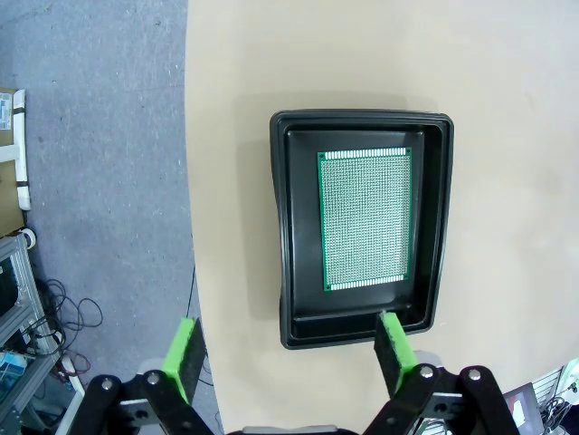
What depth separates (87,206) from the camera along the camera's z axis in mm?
1073

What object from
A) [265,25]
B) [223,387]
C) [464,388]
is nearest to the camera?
[464,388]

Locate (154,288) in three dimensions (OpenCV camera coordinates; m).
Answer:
(-0.533, 0.261, 1.193)

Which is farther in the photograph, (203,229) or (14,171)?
(14,171)

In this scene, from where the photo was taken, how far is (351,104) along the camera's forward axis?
24.2cm

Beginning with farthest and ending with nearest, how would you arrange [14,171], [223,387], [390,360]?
[14,171], [223,387], [390,360]

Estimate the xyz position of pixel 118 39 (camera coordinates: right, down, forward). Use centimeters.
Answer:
(-60.4, -64.5, 91.6)

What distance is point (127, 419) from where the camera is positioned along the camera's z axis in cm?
8.3

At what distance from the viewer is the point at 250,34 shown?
0.22 m

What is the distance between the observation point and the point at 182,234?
1.14 meters

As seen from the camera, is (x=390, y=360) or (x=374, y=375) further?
(x=374, y=375)

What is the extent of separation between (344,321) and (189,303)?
106.9 centimetres

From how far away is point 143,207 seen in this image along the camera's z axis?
1.10 metres

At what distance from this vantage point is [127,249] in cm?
113.7

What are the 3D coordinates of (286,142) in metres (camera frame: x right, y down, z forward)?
(-0.002, -0.056, 0.226)

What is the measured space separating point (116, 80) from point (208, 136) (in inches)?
39.51

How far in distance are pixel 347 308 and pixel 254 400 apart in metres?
0.14

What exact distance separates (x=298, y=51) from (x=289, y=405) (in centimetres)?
34.5

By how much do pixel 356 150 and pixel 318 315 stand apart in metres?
0.15

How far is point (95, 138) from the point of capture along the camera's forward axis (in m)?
1.01

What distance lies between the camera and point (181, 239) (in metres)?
1.15

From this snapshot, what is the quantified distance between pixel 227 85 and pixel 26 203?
128.4 cm

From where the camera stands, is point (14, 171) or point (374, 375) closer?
point (374, 375)
